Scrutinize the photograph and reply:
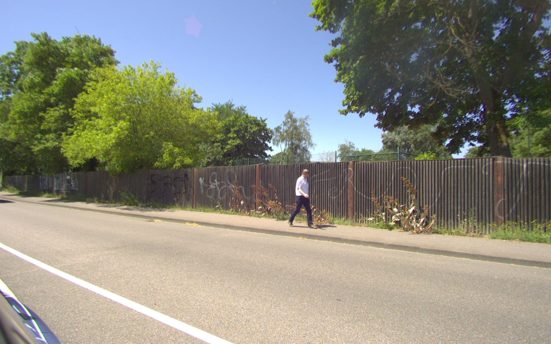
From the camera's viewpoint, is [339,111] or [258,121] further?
[258,121]

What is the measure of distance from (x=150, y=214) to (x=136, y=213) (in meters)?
0.71

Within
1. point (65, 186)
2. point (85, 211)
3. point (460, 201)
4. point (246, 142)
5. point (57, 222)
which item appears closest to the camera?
point (460, 201)

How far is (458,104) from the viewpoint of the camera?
15227mm

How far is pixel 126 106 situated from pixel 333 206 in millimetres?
12139

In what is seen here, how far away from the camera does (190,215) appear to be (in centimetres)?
1284

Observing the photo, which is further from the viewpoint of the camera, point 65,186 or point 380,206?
point 65,186

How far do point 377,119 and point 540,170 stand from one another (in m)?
11.4

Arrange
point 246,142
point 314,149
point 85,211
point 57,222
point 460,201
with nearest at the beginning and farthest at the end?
point 460,201
point 57,222
point 85,211
point 246,142
point 314,149

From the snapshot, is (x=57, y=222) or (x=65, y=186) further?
(x=65, y=186)

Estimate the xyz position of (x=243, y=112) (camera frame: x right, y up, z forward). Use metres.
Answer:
(-7.40, 13.54, 69.83)

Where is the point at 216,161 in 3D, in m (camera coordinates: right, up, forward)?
(-10.98, 1.86, 54.78)

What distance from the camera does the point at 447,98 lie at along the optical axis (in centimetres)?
1855

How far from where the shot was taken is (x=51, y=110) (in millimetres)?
19029

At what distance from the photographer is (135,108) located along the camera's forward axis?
16433 mm

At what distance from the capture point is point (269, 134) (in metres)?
68.1

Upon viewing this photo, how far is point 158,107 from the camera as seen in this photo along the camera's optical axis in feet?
58.6

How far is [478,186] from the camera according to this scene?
8167 millimetres

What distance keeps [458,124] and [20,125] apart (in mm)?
30156

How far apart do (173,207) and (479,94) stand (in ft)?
62.0

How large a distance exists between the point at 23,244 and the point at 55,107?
61.0ft

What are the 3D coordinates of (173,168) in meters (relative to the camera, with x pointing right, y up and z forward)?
(-5.37, 0.19, 15.57)

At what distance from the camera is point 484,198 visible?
8.07 m
